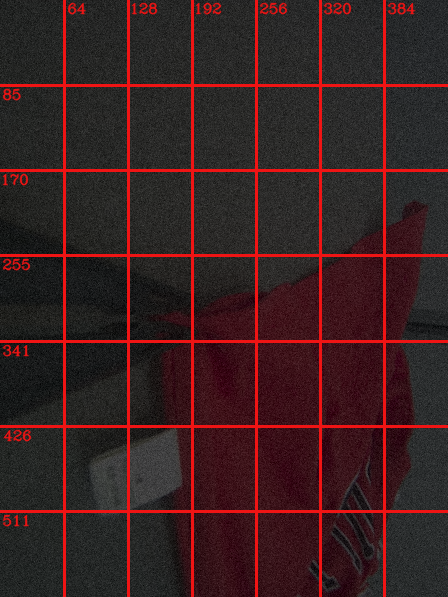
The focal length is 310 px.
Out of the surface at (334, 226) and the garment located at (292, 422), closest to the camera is the garment located at (292, 422).
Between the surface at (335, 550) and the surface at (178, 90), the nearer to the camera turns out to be the surface at (178, 90).
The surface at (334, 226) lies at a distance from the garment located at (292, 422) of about twelve centimetres.
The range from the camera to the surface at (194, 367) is twelve centimetres.
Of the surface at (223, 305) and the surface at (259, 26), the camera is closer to the surface at (223, 305).
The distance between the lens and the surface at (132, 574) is twelve centimetres.
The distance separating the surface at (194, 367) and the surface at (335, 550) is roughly twenty-one centimetres.
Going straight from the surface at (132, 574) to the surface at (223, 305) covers twelve centimetres.
